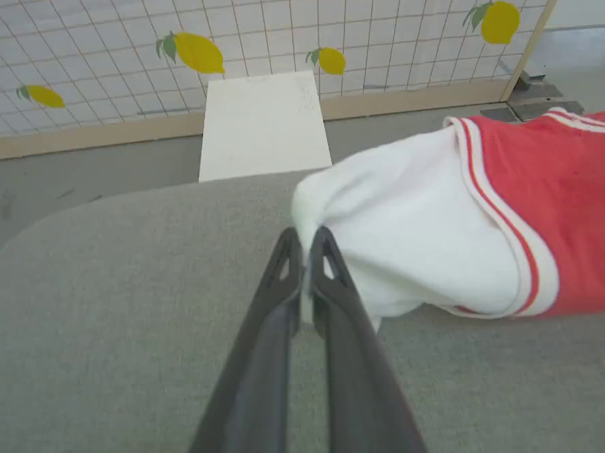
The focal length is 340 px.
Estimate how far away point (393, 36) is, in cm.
66.8
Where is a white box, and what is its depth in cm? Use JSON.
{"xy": [263, 127], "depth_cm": 62.8}
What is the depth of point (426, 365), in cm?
17.5
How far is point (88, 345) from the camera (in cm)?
20.3
